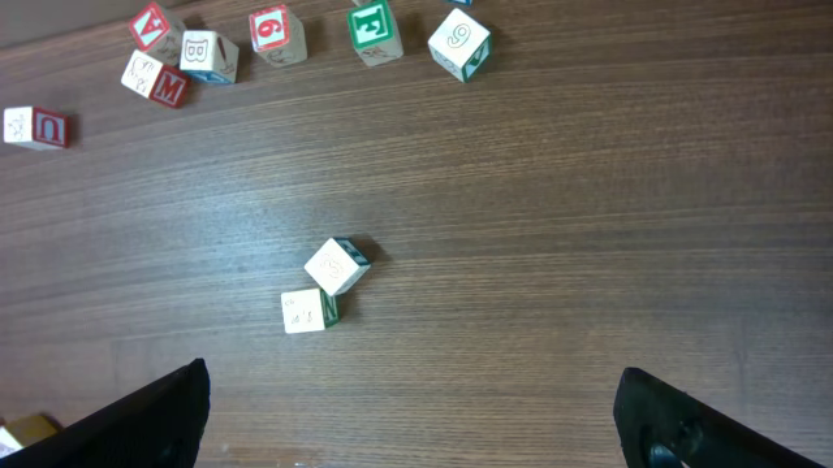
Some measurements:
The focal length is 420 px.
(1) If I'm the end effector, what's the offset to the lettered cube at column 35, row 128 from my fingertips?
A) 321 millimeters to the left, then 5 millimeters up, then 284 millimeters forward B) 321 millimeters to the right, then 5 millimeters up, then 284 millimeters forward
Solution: A
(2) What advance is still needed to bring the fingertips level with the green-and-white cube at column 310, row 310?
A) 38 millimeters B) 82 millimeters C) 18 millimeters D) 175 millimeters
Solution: D
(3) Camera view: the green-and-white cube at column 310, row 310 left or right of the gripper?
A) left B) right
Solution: A
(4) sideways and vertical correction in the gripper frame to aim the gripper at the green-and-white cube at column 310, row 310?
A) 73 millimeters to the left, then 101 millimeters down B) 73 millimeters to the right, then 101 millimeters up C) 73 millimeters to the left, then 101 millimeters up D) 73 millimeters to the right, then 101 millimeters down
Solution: A
